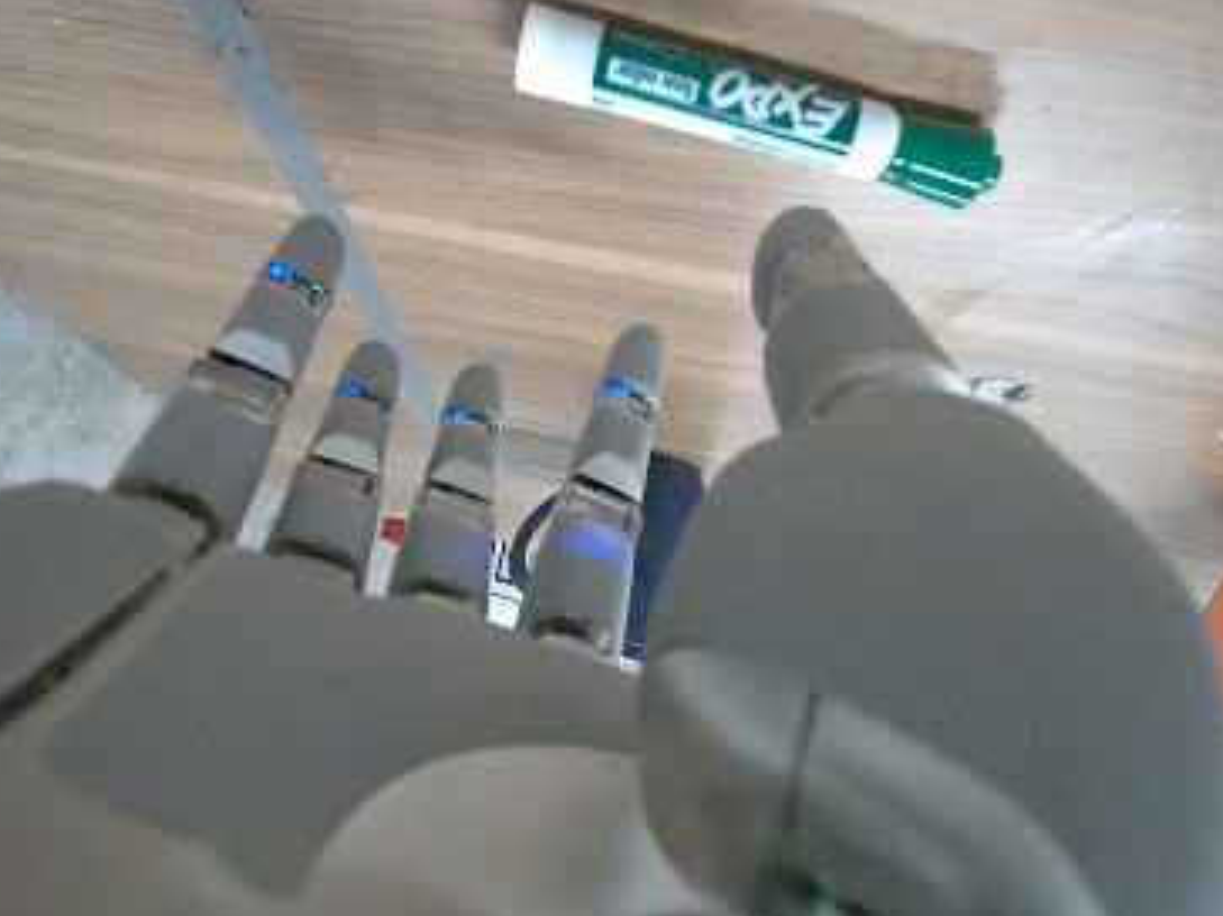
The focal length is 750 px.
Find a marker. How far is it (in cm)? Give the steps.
Pixel: (635, 75)
Endpoints: (520, 45), (998, 174)
Apparent size = sqrt((998 - 520)^2 + (174 - 45)^2) = 495 px
Actual size: about 11.8 cm
Distance from the camera = focal length * actual size / apparent size = 750 * 11.8 / 495 = 17.9 cm
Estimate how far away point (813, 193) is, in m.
0.218
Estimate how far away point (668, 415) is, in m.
0.387
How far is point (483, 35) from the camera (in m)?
0.190
